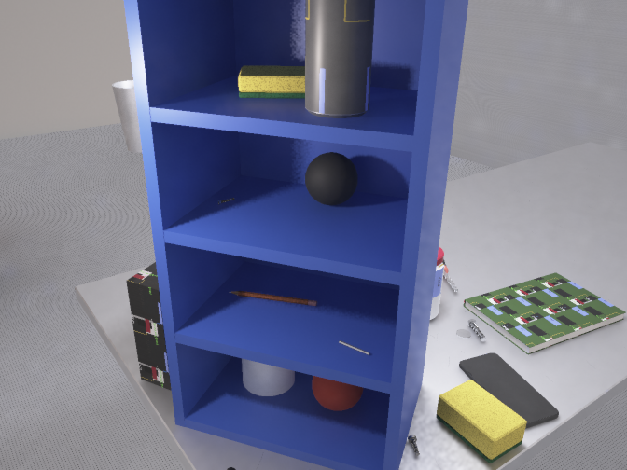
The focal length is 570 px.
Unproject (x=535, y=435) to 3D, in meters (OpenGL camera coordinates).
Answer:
(0.302, -0.274, -0.773)

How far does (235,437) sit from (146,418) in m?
1.17

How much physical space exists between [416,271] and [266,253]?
16.3 centimetres

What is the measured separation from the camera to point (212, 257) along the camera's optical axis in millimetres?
779

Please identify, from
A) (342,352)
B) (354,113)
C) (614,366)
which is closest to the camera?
(354,113)

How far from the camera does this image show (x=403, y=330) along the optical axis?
0.60 metres

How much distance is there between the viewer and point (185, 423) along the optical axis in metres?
0.78

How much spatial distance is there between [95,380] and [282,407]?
4.534ft

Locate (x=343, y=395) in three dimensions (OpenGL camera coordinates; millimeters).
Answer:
(40, -214, -758)

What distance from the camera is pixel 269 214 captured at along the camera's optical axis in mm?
700

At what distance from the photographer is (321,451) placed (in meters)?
0.73

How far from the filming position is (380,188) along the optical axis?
29.89 inches

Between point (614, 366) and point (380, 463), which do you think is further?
point (614, 366)

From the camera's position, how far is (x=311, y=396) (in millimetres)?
817

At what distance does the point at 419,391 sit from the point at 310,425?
0.587 feet

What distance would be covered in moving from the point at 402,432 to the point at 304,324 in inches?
6.98

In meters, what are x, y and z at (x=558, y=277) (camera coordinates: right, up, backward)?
(0.491, -0.085, -1.136)

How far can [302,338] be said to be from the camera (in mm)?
706

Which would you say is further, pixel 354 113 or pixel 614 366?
pixel 614 366

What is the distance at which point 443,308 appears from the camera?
1.06m

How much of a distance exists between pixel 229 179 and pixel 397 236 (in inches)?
10.56

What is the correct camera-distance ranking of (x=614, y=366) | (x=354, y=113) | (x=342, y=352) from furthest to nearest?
(x=614, y=366), (x=342, y=352), (x=354, y=113)
